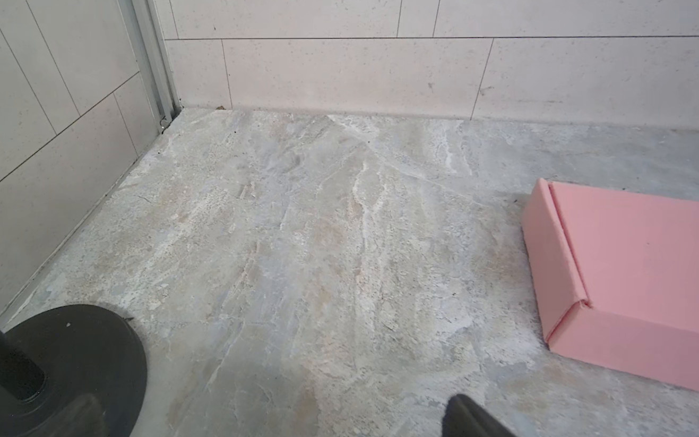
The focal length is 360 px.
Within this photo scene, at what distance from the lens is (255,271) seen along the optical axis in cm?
26.7

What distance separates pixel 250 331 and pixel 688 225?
0.280m

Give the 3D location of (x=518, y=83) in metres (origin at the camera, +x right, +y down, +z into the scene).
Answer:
(0.181, -0.142, 0.447)

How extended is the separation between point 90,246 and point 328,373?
0.224m

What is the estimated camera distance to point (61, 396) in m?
0.171

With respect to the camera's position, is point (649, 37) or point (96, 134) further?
point (649, 37)

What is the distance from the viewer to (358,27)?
414 mm

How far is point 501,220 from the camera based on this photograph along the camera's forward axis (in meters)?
0.324

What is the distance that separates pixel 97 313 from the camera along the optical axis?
211mm

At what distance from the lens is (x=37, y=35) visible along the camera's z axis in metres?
0.277

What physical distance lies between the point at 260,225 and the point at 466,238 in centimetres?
16.6

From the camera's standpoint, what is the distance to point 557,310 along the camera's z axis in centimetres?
23.8

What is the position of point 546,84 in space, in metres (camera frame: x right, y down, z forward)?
(0.207, -0.138, 0.445)

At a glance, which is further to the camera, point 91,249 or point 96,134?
point 96,134

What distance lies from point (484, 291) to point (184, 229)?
0.239 m

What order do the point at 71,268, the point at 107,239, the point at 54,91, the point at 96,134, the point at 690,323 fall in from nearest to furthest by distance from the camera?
the point at 690,323
the point at 71,268
the point at 107,239
the point at 54,91
the point at 96,134

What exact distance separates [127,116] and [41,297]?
252 mm

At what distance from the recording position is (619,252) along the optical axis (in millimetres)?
249

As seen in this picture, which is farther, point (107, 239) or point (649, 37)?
point (649, 37)

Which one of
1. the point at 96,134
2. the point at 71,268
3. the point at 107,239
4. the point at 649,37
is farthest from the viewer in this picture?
the point at 649,37

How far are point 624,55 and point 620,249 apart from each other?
0.270 metres

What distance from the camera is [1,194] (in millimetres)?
260

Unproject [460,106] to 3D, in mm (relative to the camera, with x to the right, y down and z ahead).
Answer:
(126, -126, 464)
